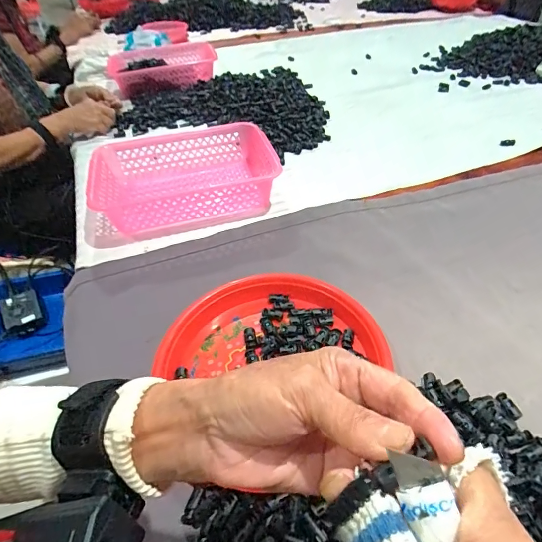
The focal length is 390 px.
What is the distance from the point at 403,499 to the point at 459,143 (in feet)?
2.77

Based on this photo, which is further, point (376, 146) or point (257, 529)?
point (376, 146)

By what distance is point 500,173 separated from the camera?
73.0cm

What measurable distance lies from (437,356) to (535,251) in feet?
0.91

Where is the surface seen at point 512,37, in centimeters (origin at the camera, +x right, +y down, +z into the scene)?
(74.2, -71.6, 111.4)

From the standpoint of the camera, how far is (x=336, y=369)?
203 mm

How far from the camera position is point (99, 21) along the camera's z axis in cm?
169.1

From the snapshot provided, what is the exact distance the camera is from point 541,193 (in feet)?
2.22

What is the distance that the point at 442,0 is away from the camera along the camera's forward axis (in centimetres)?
195.7

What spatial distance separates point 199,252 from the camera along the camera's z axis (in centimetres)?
61.2

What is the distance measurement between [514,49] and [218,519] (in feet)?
4.60

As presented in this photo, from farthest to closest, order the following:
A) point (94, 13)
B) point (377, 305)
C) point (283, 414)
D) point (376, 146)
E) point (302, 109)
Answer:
point (94, 13), point (302, 109), point (376, 146), point (377, 305), point (283, 414)

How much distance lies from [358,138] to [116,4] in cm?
149.5

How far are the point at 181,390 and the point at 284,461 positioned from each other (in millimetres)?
66

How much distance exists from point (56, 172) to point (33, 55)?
0.97m

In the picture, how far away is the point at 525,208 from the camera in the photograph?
0.65 meters

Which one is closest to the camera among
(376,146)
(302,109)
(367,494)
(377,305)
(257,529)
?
(367,494)

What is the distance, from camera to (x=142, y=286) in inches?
22.76

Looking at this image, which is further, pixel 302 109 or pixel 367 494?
pixel 302 109

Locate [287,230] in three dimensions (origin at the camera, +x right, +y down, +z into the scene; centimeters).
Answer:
(2.9, -6.8, 63.5)

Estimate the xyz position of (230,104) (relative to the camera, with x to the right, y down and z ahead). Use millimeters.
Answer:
(-99, -416, 950)

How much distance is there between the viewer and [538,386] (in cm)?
42.4

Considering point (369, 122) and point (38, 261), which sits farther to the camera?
point (38, 261)
